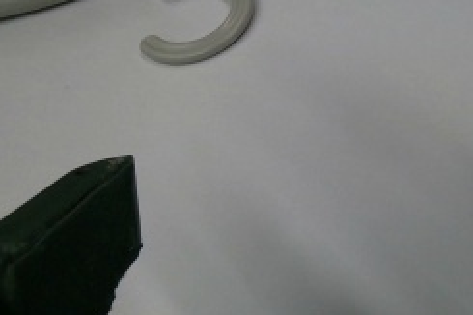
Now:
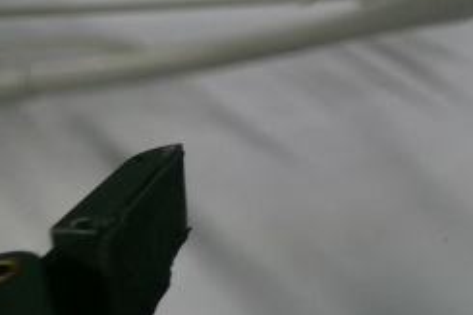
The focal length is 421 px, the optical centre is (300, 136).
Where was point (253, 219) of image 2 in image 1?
[343, 104]
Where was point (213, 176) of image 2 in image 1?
[296, 65]
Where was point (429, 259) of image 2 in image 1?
out of view
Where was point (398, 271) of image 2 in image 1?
out of view
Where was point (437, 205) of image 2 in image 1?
out of view
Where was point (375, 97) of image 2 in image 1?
out of view
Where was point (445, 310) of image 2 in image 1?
out of view
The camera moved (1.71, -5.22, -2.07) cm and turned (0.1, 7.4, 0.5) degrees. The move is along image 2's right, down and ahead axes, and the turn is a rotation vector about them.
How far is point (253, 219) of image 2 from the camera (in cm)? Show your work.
Match in image 1: (343, 104)
Lens distortion: small
Without the rotation = (343, 104) rotated by (-0.1, -7.4, -0.5) degrees = (288, 105)
Shift in y = 105 - 219 = -114 px
Pixels from centre = 105 - 136 = -31 px
Depth = (focal length * move down - pixels from centre * move ahead) / shift = (421 * (-5.22) - (-31) * (-2.07)) / (-114) = (-2197.62 - 64.17) / (-114) = -2261.79 / (-114) = 19.8 cm
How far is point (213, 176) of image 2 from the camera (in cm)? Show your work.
Match in image 1: (296, 65)
Lens distortion: small
Without the rotation = (296, 65) rotated by (-0.1, -7.4, -0.5) degrees = (241, 65)
Shift in y = 65 - 176 = -111 px
Pixels from centre = 65 - 136 = -71 px
Depth = (focal length * move down - pixels from centre * move ahead) / shift = (421 * (-5.22) - (-71) * (-2.07)) / (-111) = (-2197.62 - 146.97) / (-111) = -2344.59 / (-111) = 21.1 cm
